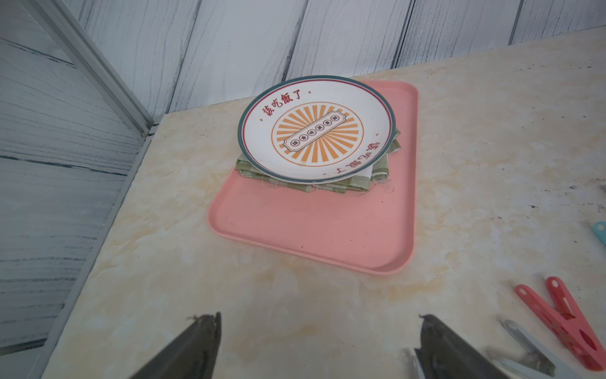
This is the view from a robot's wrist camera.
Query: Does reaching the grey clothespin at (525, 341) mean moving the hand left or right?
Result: Right
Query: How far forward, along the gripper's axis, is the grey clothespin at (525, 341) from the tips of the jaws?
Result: 2.9 cm
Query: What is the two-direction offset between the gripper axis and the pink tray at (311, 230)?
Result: Right 0.3 cm; down 3.8 cm
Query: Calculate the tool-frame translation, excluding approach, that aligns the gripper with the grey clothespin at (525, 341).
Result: Right 15.3 cm; down 6.4 cm
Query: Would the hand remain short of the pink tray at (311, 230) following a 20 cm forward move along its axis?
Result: No
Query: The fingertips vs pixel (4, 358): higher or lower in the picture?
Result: Higher
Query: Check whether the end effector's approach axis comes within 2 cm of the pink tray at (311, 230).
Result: No
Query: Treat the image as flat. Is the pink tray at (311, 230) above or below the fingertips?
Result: Above
